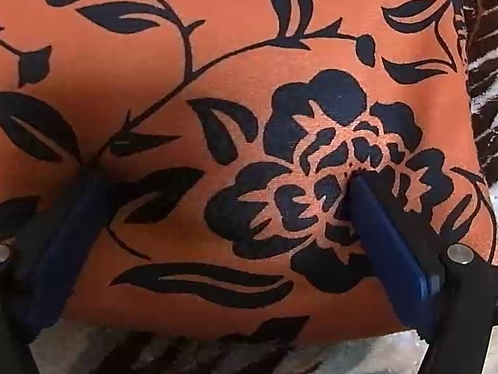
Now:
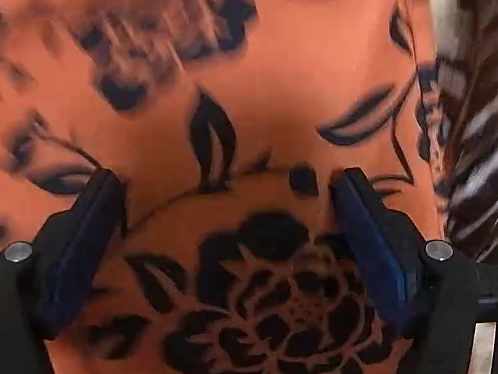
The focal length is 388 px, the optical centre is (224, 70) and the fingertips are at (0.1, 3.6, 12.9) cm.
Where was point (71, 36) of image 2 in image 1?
out of view
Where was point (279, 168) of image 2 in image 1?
[347, 35]
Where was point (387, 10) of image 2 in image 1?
out of view
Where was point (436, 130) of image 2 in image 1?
[463, 43]
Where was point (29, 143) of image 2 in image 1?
out of view
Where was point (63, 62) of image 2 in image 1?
out of view
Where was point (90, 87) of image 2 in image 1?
out of view
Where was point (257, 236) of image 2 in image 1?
[326, 92]
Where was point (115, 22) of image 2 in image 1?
out of view
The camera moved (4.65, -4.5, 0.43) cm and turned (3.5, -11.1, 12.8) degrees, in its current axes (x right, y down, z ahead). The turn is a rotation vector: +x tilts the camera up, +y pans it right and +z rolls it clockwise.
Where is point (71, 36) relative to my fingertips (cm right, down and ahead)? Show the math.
In image 1: out of view, so can't triangulate
Depth ~ 16.2 cm
Right of the camera ~ -6.8 cm
Down from the camera ~ -1.5 cm
From the fingertips = (right, down, depth) - fingertips = (-6.8, -1.5, 16.2) - (0.1, 3.6, 12.9) = (-6.9, -5.1, 3.3) cm
Between the fingers? no
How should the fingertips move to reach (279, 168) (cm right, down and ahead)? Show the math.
In image 1: (347, 35)
Lens distortion: small
Without the rotation = (347, 35) rotated by (-3.5, 11.1, -12.8) degrees = (425, 20)
Parallax in y = 20 - 168 = -148 px
Pixels from centre = 20 - 70 = -50 px
Depth = (focal length * move down - pixels from centre * move ahead) / parallax = (388 * (-4.5) - (-50) * 0.43) / (-148) = (-1746 - (-21.5)) / (-148) = -1724.5 / (-148) = 11.7 cm
Right of the camera = (x - centre x) * depth / focal length = (279 - 224) * 11.7 / 388 = 1.7 cm
Down from the camera = (y - centre y) * depth / focal length = (168 - 70) * 11.7 / 388 = 3.0 cm
From the fingertips = (right, down, depth) - fingertips = (1.7, 3.0, 11.7) - (0.1, 3.6, 12.9) = (1.6, -0.6, -1.2) cm
Between the fingers? yes
